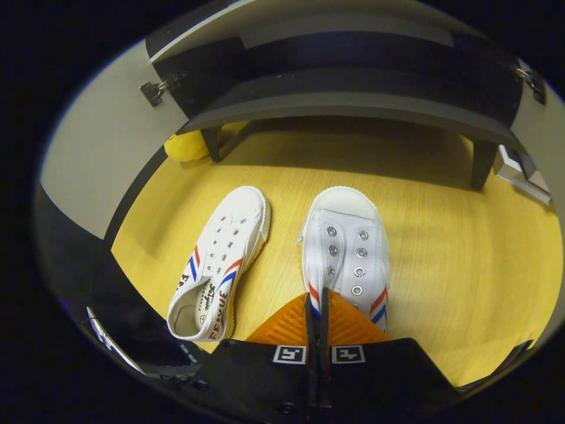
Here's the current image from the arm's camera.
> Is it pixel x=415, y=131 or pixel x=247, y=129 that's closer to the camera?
pixel x=415, y=131
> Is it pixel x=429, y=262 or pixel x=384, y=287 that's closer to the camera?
pixel x=384, y=287
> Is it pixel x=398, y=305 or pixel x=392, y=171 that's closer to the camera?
pixel x=398, y=305
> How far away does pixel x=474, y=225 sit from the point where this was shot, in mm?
141
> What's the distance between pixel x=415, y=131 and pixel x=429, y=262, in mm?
262
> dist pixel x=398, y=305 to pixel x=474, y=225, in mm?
156
